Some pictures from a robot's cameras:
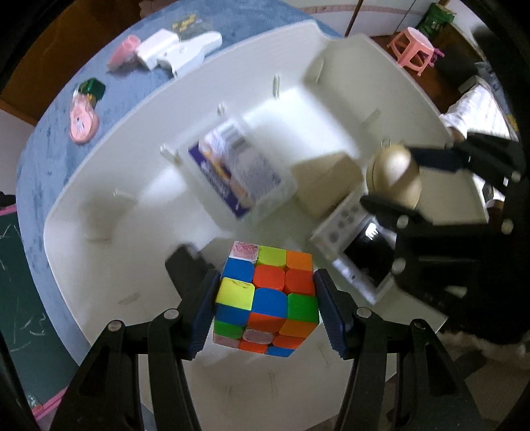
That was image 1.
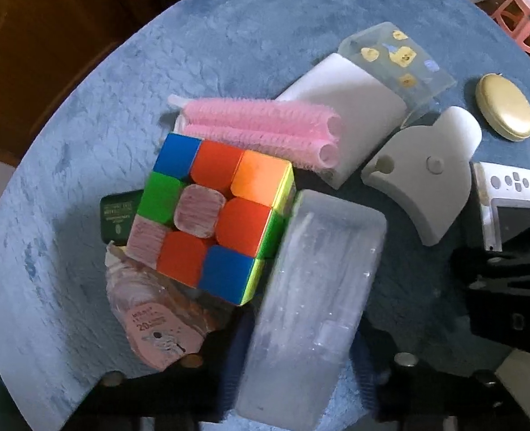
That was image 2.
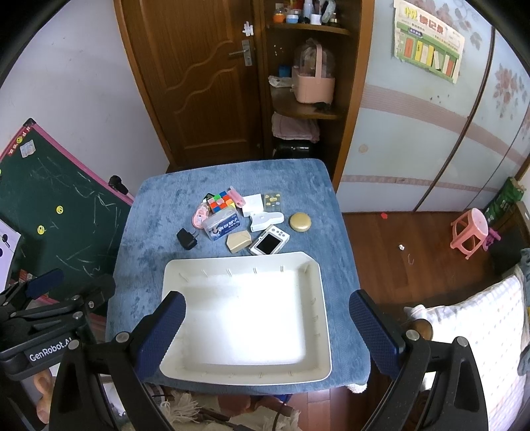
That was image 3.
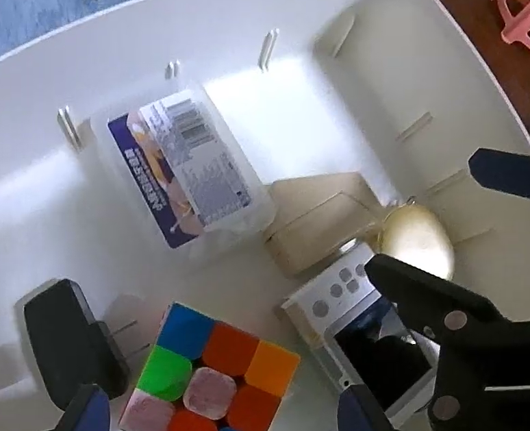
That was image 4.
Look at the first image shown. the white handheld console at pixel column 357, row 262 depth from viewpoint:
14.9 cm.
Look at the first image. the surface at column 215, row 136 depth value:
14.4 cm.
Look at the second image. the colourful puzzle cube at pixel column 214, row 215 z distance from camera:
9.6 cm.
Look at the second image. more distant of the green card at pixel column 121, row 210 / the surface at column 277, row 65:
The surface at column 277, row 65.
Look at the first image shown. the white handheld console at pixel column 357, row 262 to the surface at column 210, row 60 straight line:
18.0 cm.
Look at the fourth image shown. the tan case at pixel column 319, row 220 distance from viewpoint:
20.4 cm.
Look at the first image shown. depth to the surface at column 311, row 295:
10.5 cm.
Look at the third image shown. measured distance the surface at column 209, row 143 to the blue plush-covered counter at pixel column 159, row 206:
109.6 cm.
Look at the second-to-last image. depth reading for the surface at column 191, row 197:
58.5 cm.
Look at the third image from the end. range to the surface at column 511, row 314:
5.5 cm.
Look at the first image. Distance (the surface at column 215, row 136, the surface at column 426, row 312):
21.7 cm.
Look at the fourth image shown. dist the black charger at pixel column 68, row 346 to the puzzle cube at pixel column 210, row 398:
7.1 cm.
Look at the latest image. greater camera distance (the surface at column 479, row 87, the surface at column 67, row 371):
The surface at column 479, row 87.
